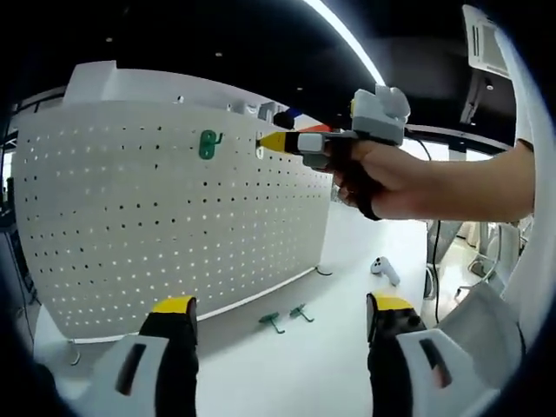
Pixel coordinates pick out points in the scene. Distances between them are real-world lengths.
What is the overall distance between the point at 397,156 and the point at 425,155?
5.611m

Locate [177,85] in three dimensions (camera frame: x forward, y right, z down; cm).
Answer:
(188.9, -149.3, -184.1)

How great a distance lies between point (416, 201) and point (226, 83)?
3312mm

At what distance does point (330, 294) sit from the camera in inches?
16.56

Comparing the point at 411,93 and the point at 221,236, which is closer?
the point at 221,236

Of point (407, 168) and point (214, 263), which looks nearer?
point (407, 168)

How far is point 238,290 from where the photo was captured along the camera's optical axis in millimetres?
350

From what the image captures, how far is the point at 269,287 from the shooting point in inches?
16.58

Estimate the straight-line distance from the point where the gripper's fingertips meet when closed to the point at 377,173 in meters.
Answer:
0.145

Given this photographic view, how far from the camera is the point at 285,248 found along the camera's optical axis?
0.429 m

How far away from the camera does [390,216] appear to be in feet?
0.589

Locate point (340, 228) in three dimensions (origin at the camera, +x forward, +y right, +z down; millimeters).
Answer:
(1044, 353, 94)

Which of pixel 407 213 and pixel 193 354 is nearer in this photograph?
pixel 193 354

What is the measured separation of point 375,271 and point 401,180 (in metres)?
0.475

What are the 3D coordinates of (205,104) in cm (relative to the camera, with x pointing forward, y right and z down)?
(228.9, -113.9, -163.6)

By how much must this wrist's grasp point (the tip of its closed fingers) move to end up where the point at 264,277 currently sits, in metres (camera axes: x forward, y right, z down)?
(0.276, -0.033, 0.099)

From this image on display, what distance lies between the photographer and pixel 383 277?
1.640 ft

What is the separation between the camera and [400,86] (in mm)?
2194

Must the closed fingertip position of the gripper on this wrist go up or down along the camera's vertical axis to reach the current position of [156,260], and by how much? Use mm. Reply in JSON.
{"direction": "down", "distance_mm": 21}

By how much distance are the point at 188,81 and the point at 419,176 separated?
3.047 meters

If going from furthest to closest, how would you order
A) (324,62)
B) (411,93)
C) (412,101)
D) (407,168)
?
1. (412,101)
2. (411,93)
3. (324,62)
4. (407,168)

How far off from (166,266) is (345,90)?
3.798 metres

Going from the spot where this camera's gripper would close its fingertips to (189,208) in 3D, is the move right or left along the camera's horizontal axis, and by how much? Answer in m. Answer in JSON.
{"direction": "left", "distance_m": 0.131}

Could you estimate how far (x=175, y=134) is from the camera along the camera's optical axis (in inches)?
8.12

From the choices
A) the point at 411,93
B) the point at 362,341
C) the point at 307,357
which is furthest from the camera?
the point at 411,93

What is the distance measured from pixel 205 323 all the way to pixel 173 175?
0.898 ft

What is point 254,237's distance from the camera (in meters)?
0.353
